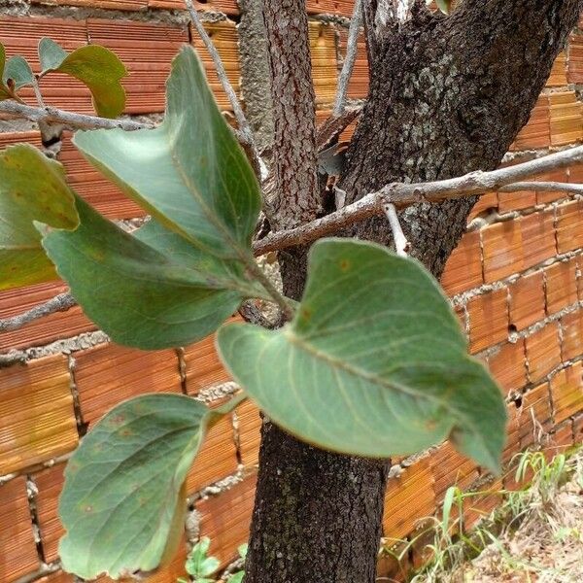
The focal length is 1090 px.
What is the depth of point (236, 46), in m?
1.926
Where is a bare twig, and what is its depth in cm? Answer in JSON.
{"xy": [396, 230], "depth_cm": 71.6}
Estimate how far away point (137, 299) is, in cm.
62.9
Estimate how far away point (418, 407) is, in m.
0.513
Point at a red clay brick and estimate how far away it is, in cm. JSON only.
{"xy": [121, 376], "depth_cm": 175.3}
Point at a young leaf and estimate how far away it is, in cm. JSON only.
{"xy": [369, 361], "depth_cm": 52.0}
